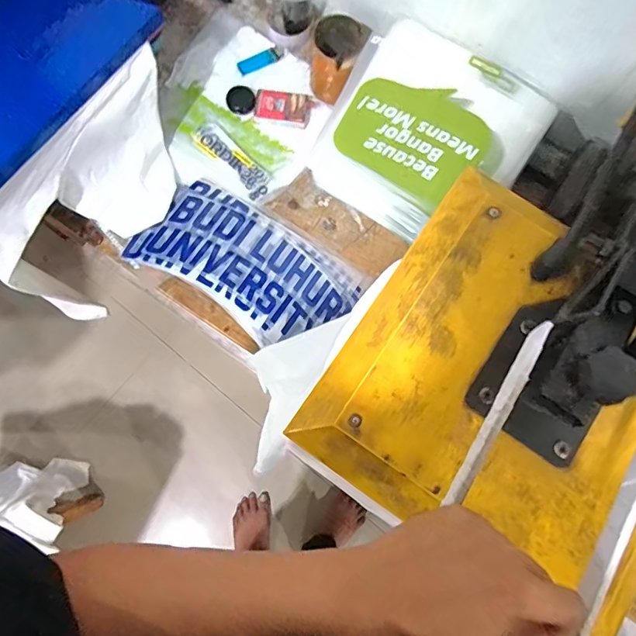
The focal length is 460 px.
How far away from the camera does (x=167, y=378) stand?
1385 millimetres

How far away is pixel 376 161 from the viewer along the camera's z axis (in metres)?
0.65

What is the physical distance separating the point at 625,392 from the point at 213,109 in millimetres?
686

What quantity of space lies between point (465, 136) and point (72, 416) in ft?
4.22

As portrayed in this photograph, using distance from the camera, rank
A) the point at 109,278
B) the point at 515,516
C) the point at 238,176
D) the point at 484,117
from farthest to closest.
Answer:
the point at 109,278 → the point at 238,176 → the point at 484,117 → the point at 515,516

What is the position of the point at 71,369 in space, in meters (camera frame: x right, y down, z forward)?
(-0.724, 0.152, 1.351)

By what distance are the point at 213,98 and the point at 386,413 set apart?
1.920 ft

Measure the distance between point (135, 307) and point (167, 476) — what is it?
506 millimetres

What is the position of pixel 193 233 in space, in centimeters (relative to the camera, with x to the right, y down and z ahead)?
(-18.9, -12.8, 70.0)

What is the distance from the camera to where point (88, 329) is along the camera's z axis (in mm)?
1355

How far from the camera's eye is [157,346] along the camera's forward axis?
1377 millimetres

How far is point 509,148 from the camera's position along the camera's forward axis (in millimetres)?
634

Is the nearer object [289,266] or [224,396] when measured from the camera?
[289,266]

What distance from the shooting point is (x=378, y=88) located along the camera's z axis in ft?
2.17

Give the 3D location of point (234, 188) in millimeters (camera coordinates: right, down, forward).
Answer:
(-130, -201, 716)

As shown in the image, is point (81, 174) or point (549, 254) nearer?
point (549, 254)

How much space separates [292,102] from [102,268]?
85.4cm

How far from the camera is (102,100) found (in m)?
0.60

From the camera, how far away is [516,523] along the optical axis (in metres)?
0.45

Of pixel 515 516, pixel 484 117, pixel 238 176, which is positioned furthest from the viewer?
pixel 238 176

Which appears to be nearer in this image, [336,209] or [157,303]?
[336,209]

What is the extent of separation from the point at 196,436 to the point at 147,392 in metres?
0.20

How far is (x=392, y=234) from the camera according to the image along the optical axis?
0.72m
